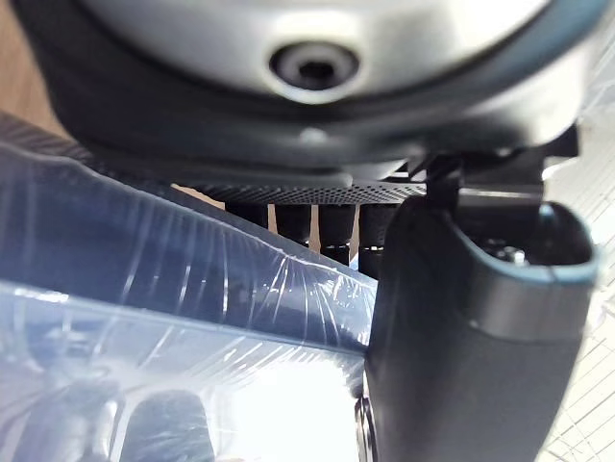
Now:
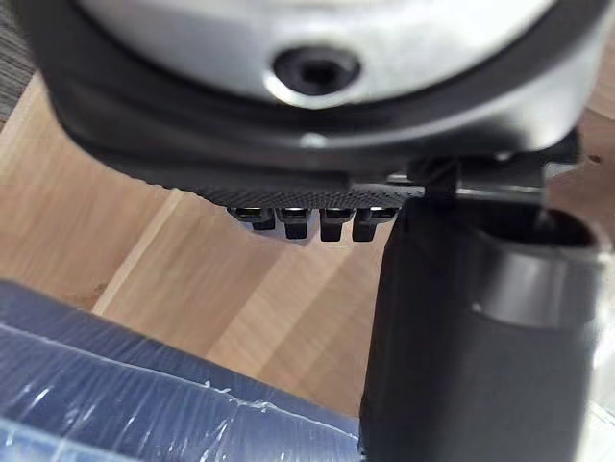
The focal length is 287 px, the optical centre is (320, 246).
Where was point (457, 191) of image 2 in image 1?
on the gripper
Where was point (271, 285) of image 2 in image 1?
hidden
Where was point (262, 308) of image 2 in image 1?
hidden
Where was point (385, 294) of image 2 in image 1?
on the gripper
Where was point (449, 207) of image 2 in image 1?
on the gripper
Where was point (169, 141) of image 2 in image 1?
on the gripper
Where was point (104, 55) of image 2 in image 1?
on the gripper
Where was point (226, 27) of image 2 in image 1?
moved
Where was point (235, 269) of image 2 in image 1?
hidden
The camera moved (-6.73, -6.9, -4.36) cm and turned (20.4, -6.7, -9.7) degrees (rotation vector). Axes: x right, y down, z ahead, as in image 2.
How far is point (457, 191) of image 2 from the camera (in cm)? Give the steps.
Same point in image 1: it moves with the camera, so can't triangulate
Estimated depth ≈ 5.2 cm
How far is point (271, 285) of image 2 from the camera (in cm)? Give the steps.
Same point in image 1: hidden, so can't triangulate
Estimated depth ≈ 58.5 cm
